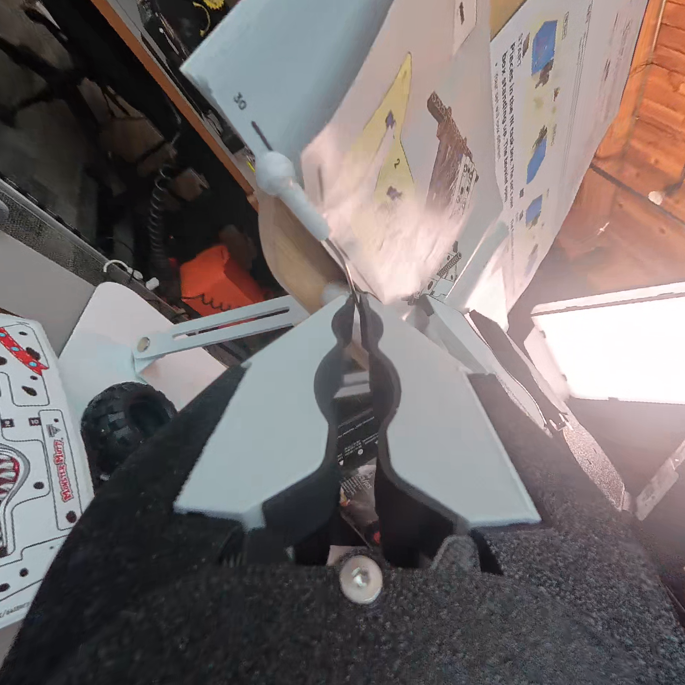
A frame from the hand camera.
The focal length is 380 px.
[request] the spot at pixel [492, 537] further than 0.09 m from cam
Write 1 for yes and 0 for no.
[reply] 0
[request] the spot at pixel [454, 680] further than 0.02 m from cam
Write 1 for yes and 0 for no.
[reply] 1
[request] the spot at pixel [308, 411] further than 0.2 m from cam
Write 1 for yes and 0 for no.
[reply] 0
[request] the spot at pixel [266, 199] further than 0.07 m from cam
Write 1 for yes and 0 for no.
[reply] 1
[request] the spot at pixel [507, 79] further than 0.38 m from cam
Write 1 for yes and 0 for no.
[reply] 0
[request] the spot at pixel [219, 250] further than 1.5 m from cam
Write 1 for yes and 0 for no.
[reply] 1
